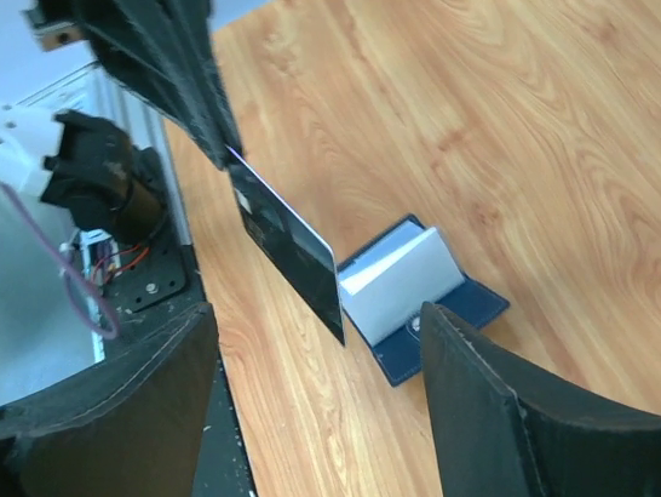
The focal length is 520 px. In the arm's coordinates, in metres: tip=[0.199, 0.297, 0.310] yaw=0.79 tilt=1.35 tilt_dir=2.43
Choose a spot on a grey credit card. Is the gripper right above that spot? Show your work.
Grey credit card: at (299, 253)
Going straight down, the gripper lands at: (420, 437)
Gap right in the picture ≈ -0.008 m
Gap up in the picture ≈ 0.033 m
Picture right, in the arm's axes = (cos(yaw), sin(yaw)) = (cos(0.79), sin(0.79)) = (0.704, 0.710)
Picture up, in the arm's axes = (-sin(yaw), cos(yaw)) = (-0.710, 0.704)
Move = gap right · picture right + gap up · picture up = -0.008 · (0.704, 0.710) + 0.033 · (-0.710, 0.704) = (-0.029, 0.018) m
New position = tip + move = (0.199, 0.297) + (-0.029, 0.018) = (0.170, 0.315) m
Length of the move = √((-0.029)² + 0.018²) = 0.034 m
Lined up (within 0.02 m)? 0.034 ≥ 0.02, so no
